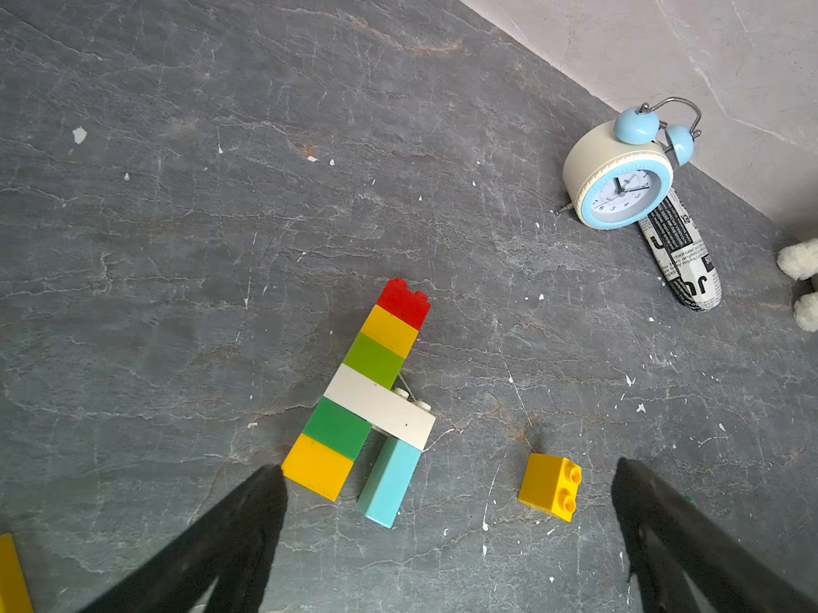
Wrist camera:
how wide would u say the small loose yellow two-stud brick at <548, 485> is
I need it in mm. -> 38 millimetres
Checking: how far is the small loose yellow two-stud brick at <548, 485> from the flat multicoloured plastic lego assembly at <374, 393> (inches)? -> 5.0 inches
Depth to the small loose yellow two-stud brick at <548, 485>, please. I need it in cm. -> 22.3 centimetres
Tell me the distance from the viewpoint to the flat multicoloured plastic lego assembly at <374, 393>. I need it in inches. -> 7.7 inches
